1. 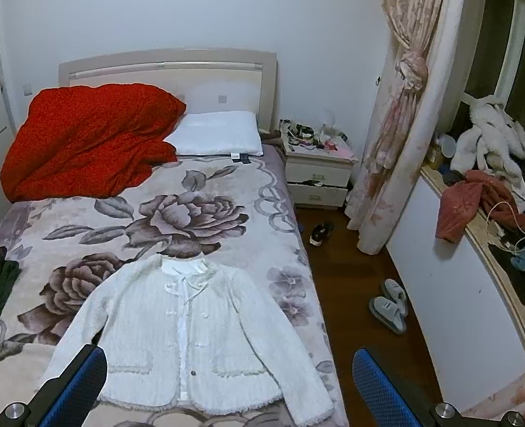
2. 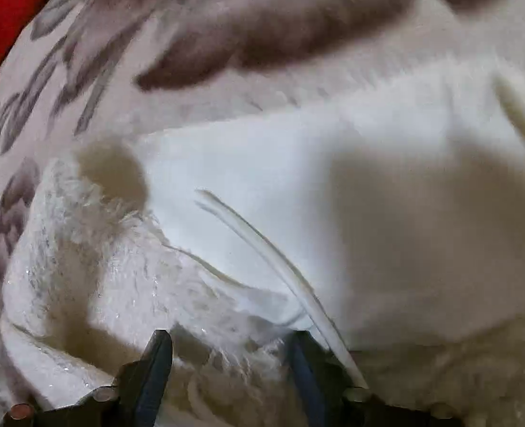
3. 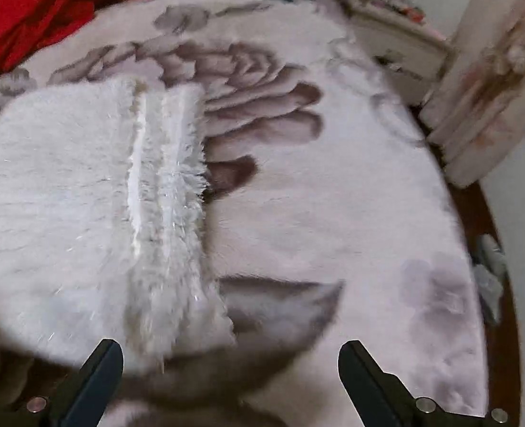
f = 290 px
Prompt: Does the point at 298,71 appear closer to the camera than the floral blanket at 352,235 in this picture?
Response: no

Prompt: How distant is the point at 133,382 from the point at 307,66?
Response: around 0.55 m

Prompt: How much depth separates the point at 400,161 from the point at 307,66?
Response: around 0.08 m

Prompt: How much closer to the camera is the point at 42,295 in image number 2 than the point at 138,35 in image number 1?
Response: 1.37 m

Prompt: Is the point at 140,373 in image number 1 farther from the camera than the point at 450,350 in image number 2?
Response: yes

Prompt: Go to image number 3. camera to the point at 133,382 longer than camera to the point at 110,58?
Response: no

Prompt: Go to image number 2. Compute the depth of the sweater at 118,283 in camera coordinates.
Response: around 0.12 m

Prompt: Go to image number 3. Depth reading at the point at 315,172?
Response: around 0.36 m

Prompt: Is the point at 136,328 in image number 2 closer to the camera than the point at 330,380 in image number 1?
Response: yes

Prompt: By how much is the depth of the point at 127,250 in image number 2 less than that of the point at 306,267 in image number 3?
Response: 0.17 m

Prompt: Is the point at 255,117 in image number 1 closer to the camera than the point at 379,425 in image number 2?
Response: no

